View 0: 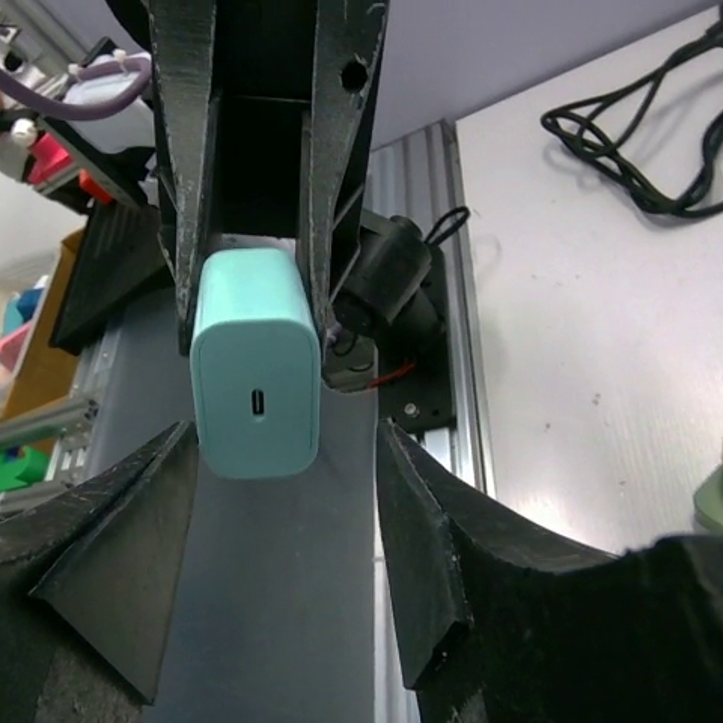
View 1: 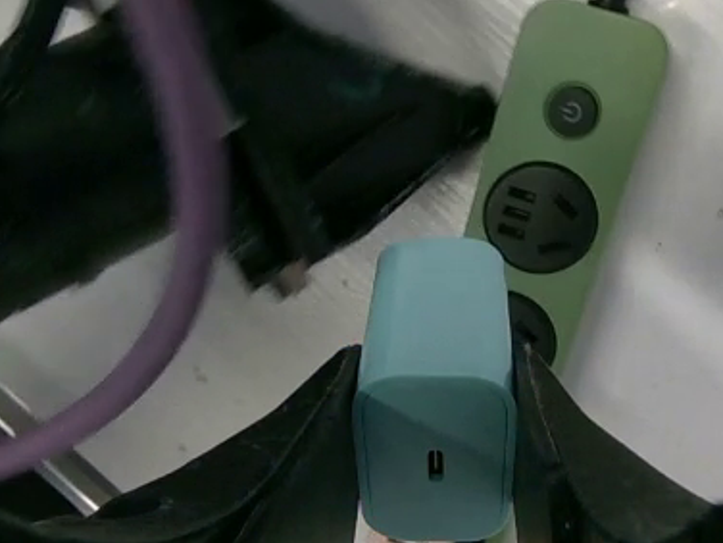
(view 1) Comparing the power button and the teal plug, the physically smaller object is the power button.
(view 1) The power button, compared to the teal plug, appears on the right side in the image.
